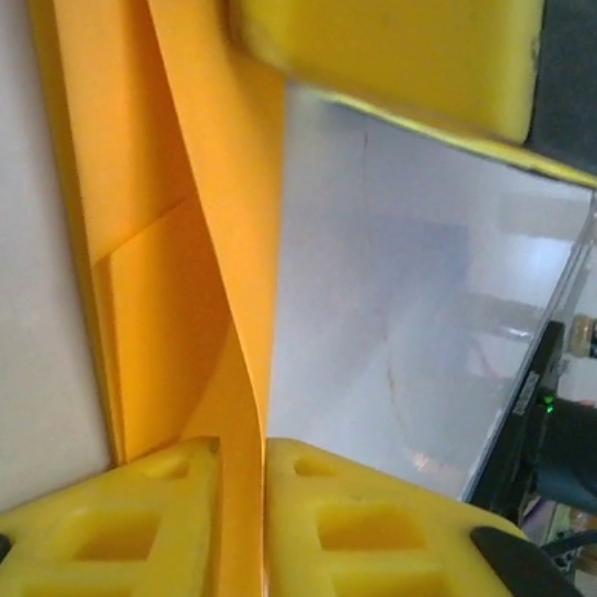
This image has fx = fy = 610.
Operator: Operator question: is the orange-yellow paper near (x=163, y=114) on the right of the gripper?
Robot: no
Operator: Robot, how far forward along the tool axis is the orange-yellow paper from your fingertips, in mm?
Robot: 11 millimetres
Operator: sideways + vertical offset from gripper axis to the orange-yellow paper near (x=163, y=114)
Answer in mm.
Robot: left by 10 millimetres; up by 52 millimetres
